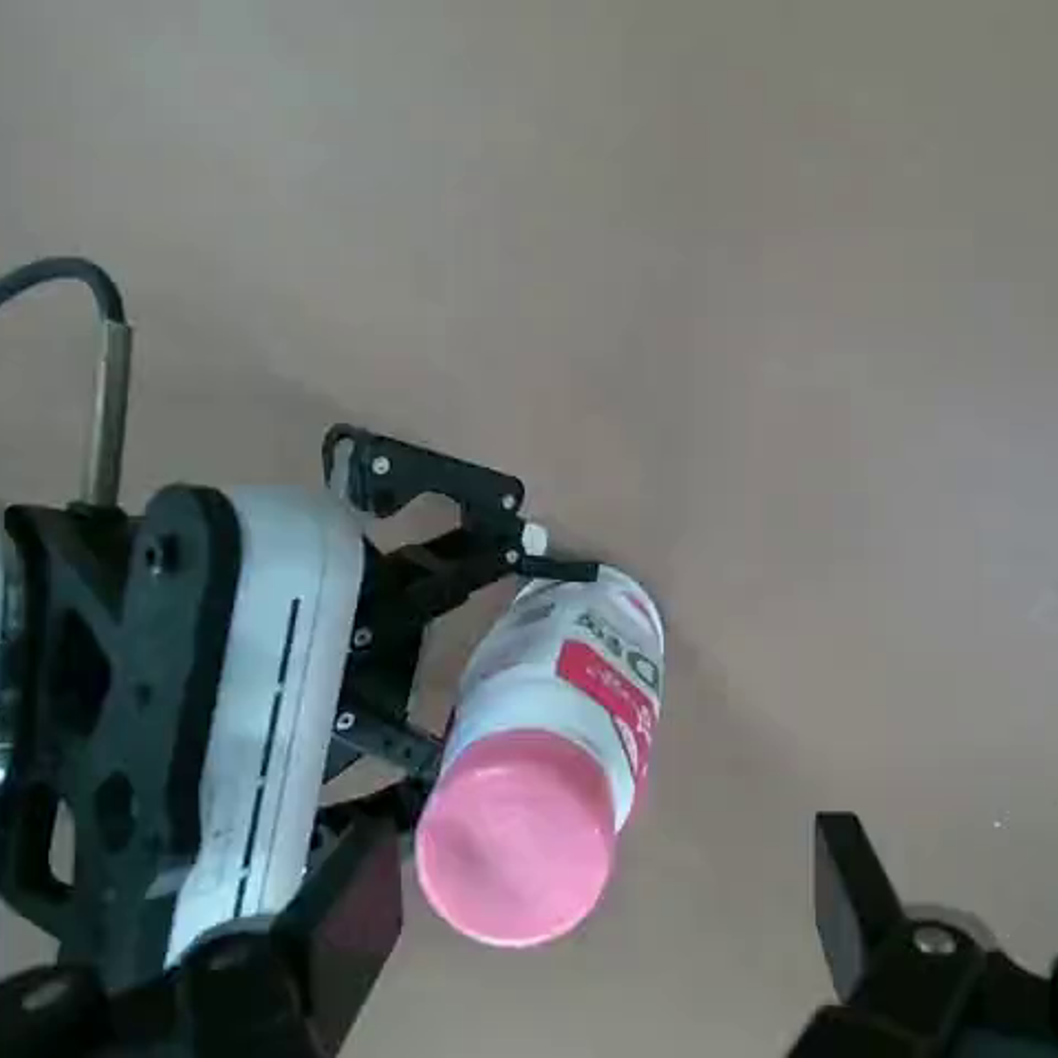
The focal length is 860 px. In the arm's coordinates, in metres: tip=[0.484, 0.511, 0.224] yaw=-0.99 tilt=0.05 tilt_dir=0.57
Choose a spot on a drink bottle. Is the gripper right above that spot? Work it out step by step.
Drink bottle: at (580, 682)
Spot straight below the gripper: (618, 790)
Gap right in the image: about -0.011 m
Gap up in the image: about 0.016 m
Image right, in the arm's axes = (cos(yaw), sin(yaw)) = (cos(-0.99), sin(-0.99)) = (0.549, -0.836)
Image up, in the arm's axes = (-sin(yaw), cos(yaw)) = (0.836, 0.549)
Move = gap right * image right + gap up * image up = -0.011 * (0.549, -0.836) + 0.016 * (0.836, 0.549) = (0.007, 0.018) m
Goal = tip + move = (0.484, 0.511) + (0.007, 0.018) = (0.491, 0.529) m
Distance to move = sqrt(0.007^2 + 0.018^2) = 0.019 m
Lined up (within 0.02 m)? 0.019 < 0.02, so yes
